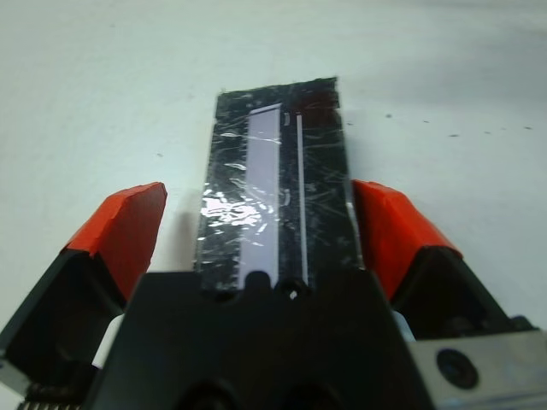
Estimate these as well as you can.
Please tell me the depth of the lid located at (273, 189) as seen from the camera. Answer: 9.9 centimeters.
How long would a straight line from point (366, 384) to the lid located at (273, 189) be? Answer: 7.0 centimeters.
What's the camera's distance to point (181, 78)? Answer: 17.0 centimeters.
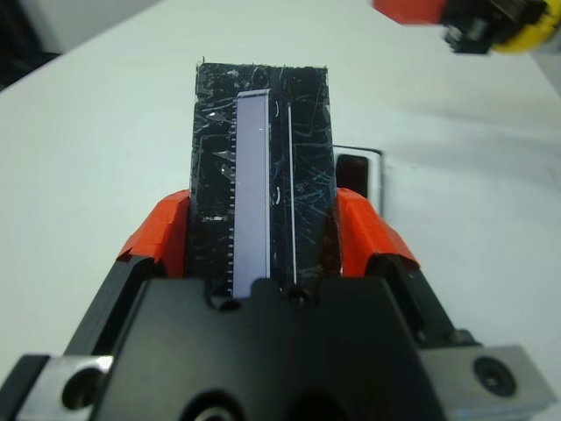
Please tell me the depth of the white worktop located at (106, 141) as seen from the camera. Answer: 34.1 centimeters.
How long would a straight line from the small white-rimmed box located at (364, 171) to the white worktop located at (106, 141) be? Answer: 31.7 centimeters.
What's the camera's distance to the small white-rimmed box located at (364, 171)? Answer: 22.9 centimeters.
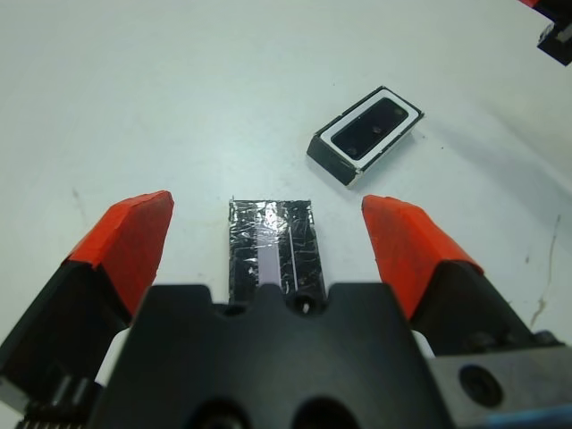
Please tell me the depth of the lid located at (271, 250) as seen from the camera. Answer: 17.1 centimeters.
How long would a straight line from the box located at (333, 143) to point (206, 105) be? Answer: 12.6 centimeters.
What's the camera's distance to the box located at (333, 143)? Answer: 22.0 centimeters.
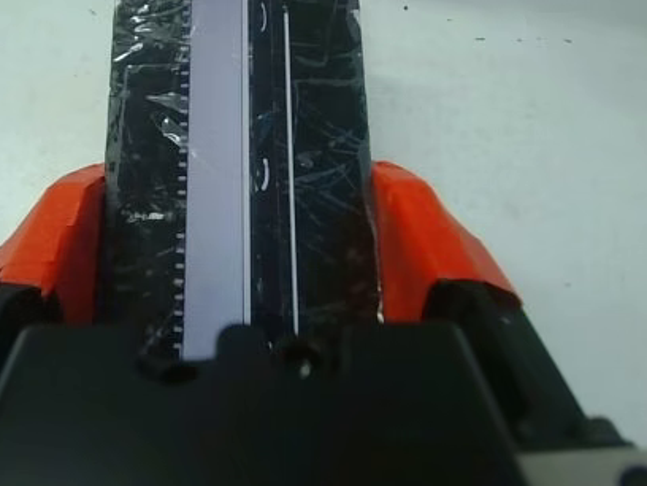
Please tell me the depth of the lid located at (240, 138) as seen from the camera. Answer: 10.9 centimeters.
How long would a straight line from point (183, 413) to the lid located at (240, 138) be? Answer: 7.3 centimeters.
What's the camera's distance to point (625, 269)? Answer: 16.6 centimeters.
